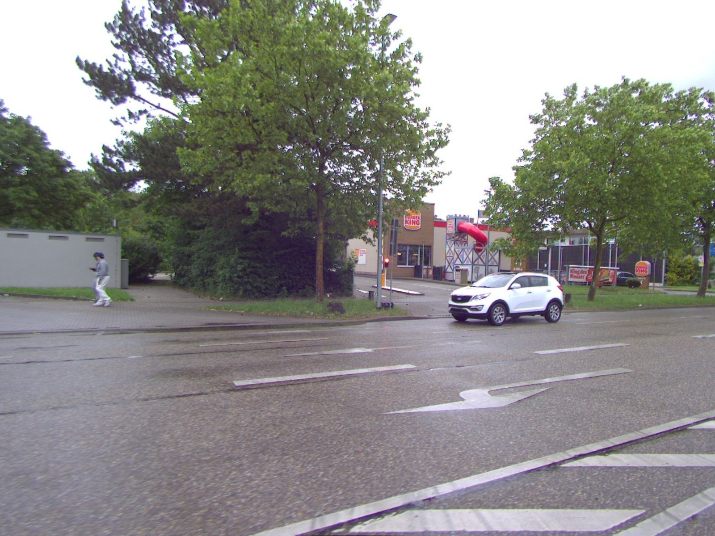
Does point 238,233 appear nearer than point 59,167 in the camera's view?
Yes

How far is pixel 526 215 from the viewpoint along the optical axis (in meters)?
22.6

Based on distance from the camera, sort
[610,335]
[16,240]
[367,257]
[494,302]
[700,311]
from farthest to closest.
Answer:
1. [367,257]
2. [16,240]
3. [700,311]
4. [494,302]
5. [610,335]

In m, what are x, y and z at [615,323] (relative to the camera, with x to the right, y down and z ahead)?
(7.70, 1.58, 13.15)

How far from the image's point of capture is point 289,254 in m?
20.1

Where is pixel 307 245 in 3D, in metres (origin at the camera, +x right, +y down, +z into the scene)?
(-2.36, -1.01, 20.66)

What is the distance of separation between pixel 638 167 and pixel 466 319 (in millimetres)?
11111

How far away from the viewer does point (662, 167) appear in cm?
2177

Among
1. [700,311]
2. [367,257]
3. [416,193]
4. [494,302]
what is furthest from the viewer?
[367,257]

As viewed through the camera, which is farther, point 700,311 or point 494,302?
point 700,311

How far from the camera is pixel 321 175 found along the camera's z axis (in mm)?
15314

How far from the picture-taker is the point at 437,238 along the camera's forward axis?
4077 cm

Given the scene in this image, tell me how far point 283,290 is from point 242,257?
7.36 ft

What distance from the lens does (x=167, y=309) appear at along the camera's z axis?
46.3 ft

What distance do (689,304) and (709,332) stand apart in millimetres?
12162

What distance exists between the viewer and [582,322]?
1360 cm

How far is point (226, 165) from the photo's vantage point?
656 inches

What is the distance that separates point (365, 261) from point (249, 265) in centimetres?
2493

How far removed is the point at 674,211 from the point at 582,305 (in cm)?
1277

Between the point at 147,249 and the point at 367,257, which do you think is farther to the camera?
the point at 367,257

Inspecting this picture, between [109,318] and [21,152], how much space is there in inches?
735

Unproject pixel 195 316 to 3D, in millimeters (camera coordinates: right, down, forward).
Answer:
(-4876, 1390, 13187)

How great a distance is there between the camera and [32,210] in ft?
80.9
